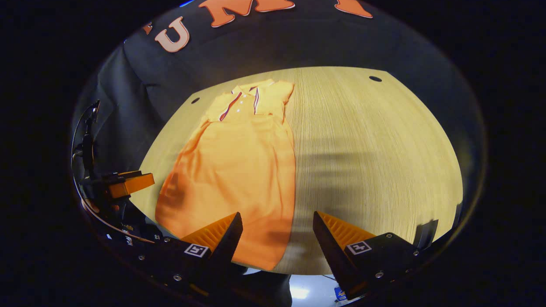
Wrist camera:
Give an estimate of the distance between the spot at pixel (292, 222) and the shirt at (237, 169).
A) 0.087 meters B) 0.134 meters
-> B) 0.134 meters
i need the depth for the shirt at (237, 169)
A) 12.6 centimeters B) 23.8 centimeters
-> B) 23.8 centimeters
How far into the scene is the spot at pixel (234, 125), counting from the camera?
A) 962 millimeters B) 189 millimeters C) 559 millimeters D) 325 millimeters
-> D) 325 millimeters
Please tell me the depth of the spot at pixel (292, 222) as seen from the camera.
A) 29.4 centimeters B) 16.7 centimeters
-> B) 16.7 centimeters
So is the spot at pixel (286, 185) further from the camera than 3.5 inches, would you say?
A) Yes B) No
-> A) Yes
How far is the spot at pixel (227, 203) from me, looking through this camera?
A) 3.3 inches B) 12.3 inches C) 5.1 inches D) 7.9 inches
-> D) 7.9 inches
